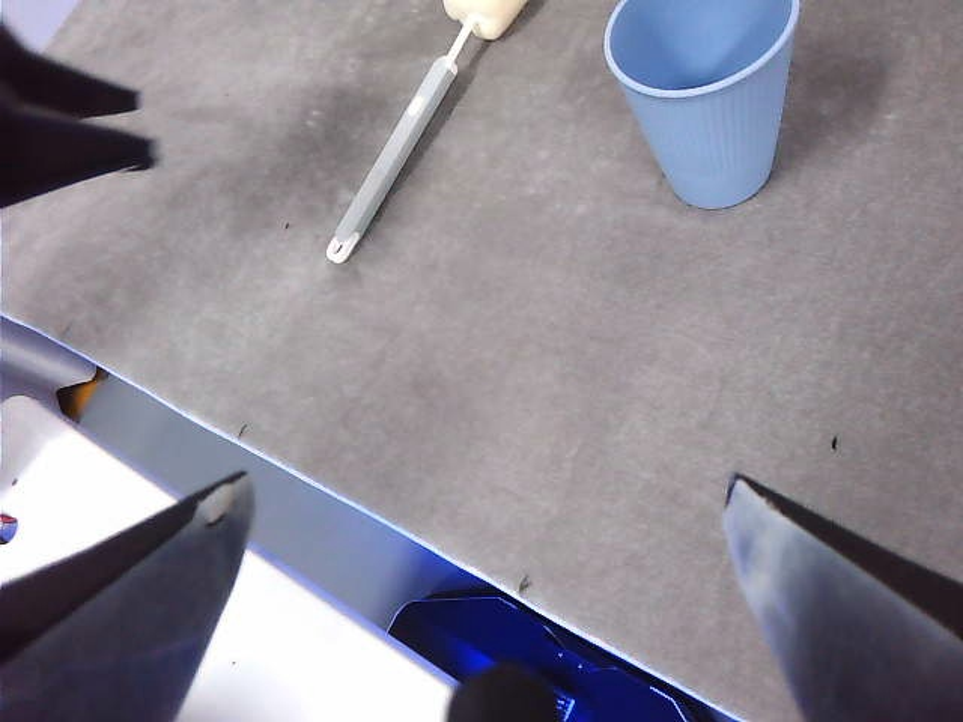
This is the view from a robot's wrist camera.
[request] What side-to-side motion aligns the claw with the grey handle at (437, 83)?
A. right by 4 cm
B. left by 4 cm
[reply] B
[request] 20 cm forward along the gripper axis — would that still leave it short of the grey handle at (437, 83)?
A. No
B. Yes
[reply] B
